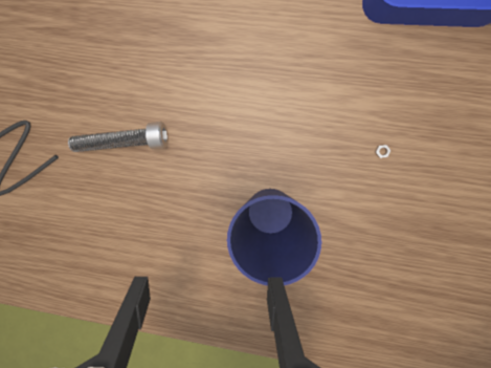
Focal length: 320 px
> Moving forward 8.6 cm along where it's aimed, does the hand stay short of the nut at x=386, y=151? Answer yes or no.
yes
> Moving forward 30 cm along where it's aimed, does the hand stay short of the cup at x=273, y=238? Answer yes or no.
no
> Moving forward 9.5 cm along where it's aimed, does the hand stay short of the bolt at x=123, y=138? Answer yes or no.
yes
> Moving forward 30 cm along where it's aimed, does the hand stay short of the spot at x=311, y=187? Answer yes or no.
no
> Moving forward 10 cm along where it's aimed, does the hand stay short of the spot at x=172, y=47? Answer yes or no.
yes
